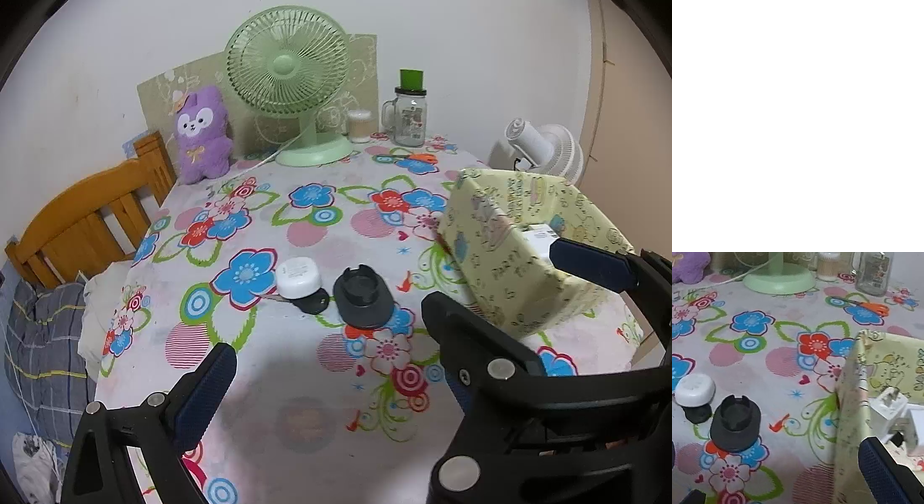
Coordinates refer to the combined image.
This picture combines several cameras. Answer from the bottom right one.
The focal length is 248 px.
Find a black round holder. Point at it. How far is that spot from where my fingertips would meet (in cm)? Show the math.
Where the fingertips would meet: pixel (767, 440), depth: about 12.9 cm
Black round holder: pixel (736, 424), depth: about 25.8 cm
Forward = object depth - fingertip depth = 25.8 - 12.9 = 12.9 cm
Right of the fingertips: about -3.3 cm
Down from the fingertips: about 1.9 cm
Total distance = sqrt(forward^2 + right^2 + down^2) = sqrt(12.9^2 + (-3.3)^2 + 1.9^2) = 13.5 cm
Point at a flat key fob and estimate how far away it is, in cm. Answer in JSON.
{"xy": [698, 414], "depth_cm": 27.7}
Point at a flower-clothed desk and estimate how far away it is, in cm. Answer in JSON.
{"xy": [728, 322], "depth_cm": 43.0}
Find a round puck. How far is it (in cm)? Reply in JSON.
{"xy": [695, 391], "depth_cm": 27.4}
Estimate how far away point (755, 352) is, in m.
0.364
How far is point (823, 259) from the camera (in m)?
0.543
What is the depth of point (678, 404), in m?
0.292
